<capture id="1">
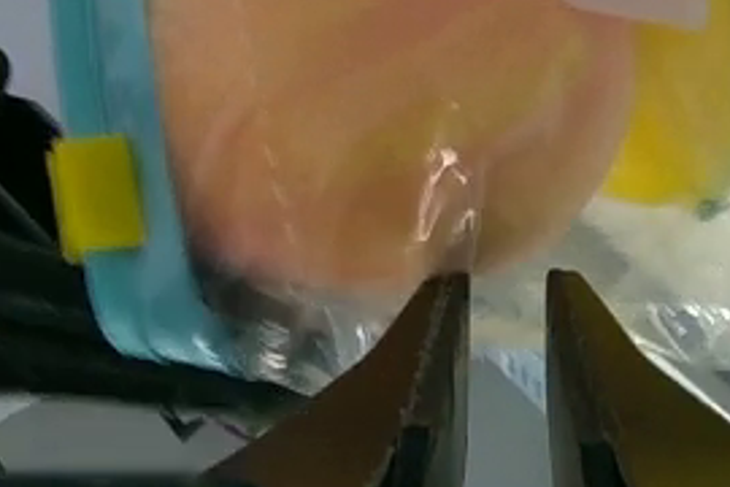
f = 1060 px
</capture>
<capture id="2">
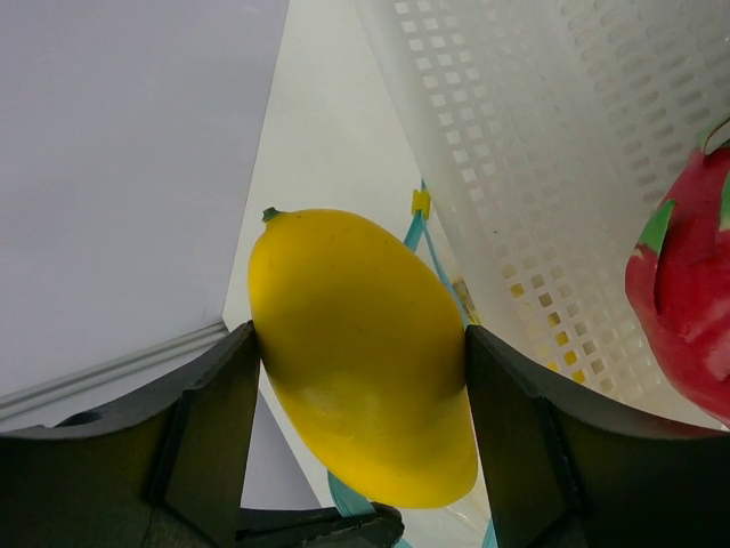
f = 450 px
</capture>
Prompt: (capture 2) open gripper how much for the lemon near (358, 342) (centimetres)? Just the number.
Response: 6.1

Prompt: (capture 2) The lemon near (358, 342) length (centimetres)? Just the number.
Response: 9.3

